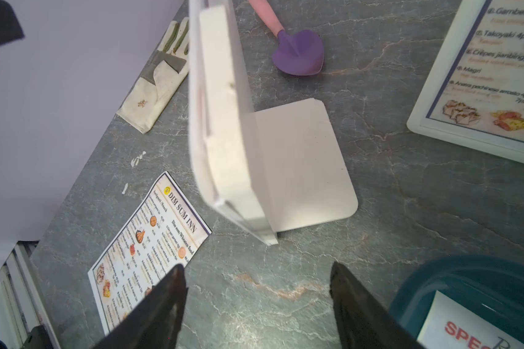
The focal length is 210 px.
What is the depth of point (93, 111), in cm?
47.3
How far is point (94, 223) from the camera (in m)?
0.381
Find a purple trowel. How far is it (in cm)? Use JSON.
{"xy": [299, 55], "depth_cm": 30.6}
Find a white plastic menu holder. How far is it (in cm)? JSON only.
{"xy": [301, 177], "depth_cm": 25.2}
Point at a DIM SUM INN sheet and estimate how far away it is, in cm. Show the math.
Position in the image: (164, 232)
Edge pixels: (99, 314), (187, 201)
Size in pixels = √((187 − 99)² + (314 − 201)²) = 143 px
True size ≈ 20.7 cm
Distance from the camera = focal length × true size / size in pixels = 210 × 20.7 / 143 = 30.4 cm
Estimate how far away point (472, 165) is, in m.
0.193
